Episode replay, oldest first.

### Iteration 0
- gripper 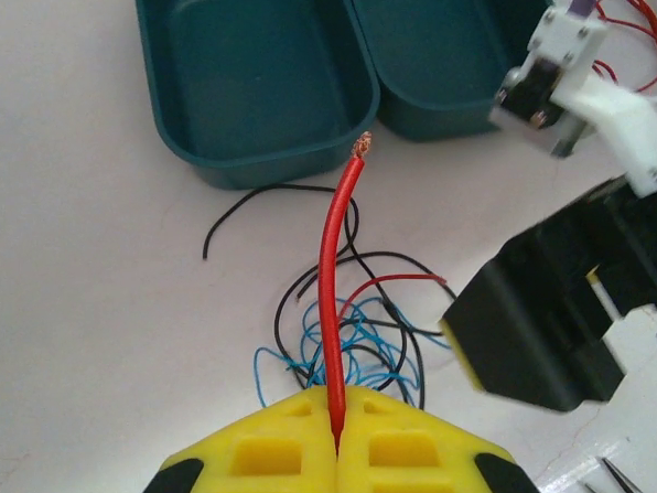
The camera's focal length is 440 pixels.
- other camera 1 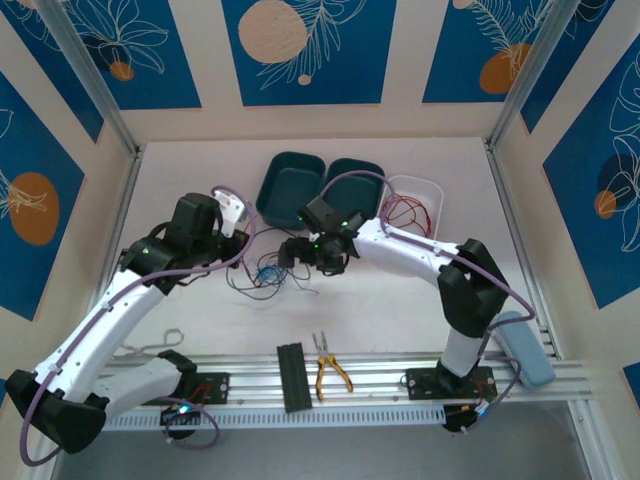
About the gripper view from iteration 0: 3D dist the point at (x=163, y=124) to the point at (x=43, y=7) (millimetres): 237
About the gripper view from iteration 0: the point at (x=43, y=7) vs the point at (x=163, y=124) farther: point at (x=43, y=7)

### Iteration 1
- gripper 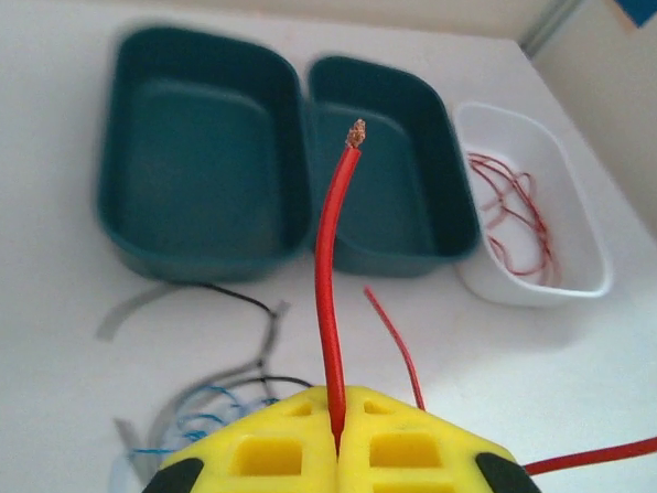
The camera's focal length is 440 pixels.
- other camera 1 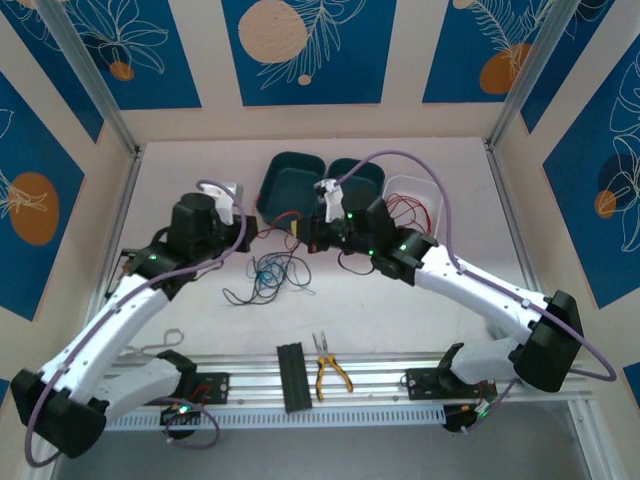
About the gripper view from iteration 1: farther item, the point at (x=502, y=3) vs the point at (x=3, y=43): point at (x=502, y=3)
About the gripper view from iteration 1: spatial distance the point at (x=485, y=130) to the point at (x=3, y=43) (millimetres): 520
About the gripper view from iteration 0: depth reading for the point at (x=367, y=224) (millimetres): 355
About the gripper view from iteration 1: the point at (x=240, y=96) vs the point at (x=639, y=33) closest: point at (x=240, y=96)
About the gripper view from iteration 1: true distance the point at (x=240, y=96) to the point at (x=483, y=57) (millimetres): 447
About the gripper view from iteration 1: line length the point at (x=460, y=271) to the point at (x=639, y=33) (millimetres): 539
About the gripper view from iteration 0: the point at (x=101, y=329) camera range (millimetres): 318
